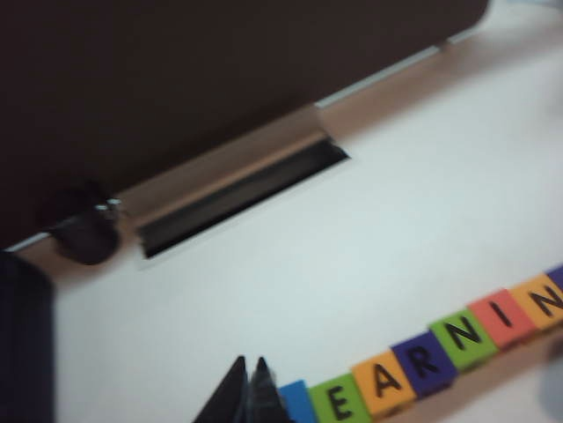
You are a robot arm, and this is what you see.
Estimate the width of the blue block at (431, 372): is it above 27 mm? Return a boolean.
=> True
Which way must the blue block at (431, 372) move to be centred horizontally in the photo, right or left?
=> Left.
